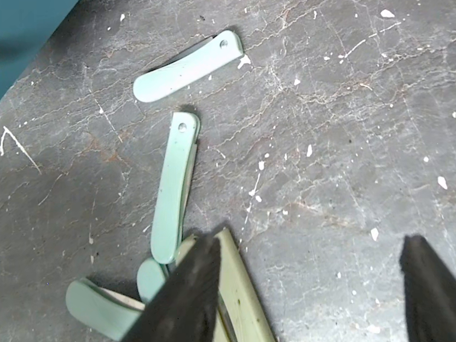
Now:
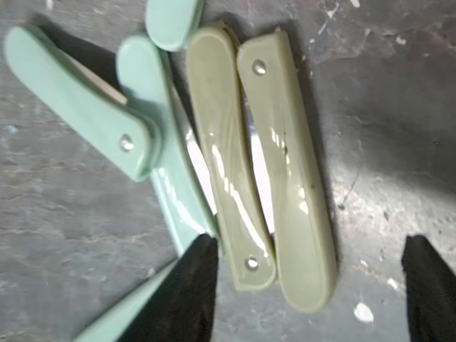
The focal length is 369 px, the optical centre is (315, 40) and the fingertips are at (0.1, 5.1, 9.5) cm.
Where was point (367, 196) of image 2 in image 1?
[293, 317]
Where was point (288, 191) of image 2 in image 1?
[245, 330]
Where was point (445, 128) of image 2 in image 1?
[319, 255]
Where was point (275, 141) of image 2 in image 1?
[232, 298]
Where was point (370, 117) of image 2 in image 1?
[282, 263]
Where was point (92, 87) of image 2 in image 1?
[123, 305]
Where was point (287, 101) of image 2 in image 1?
[235, 270]
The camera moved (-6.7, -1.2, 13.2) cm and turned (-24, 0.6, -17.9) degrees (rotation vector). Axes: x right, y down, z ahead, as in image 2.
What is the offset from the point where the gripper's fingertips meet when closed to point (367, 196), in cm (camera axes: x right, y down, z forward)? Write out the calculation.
In image 1: (293, 317)
Lens distortion: small
Corrected for the turn = (293, 317) rotated by (24, -0.6, 17.9) degrees = (245, 111)
Parallax in x = 245 - 367 = -122 px
Pixels from centre = 245 - 315 = -70 px
Depth = (focal length × move right - pixels from centre × move ahead) / parallax = (369 × (-6.7) - (-70) × 13.2) / (-122) = (-2472.3 - (-924)) / (-122) = -1548.3 / (-122) = 12.7 cm
Right of the camera ≈ 1.8 cm
Down from the camera ≈ 5.0 cm
Offset = (right, down, depth) - fingertips = (1.8, 5.0, 12.7) - (0.1, 5.1, 9.5) = (1.7, -0.1, 3.2) cm
Is that point where the fingertips would close? no
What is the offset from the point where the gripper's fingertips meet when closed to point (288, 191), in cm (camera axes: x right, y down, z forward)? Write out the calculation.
In image 1: (245, 330)
Lens distortion: small, but non-square pixels can throw off triangulation
Depth by eye ≈ 13.5 cm
Right of the camera ≈ -1.0 cm
Down from the camera ≈ 5.2 cm
Offset = (right, down, depth) - fingertips = (-1.0, 5.2, 13.5) - (0.1, 5.1, 9.5) = (-1.1, 0.1, 4.0) cm
Is that point where the fingertips would close? no
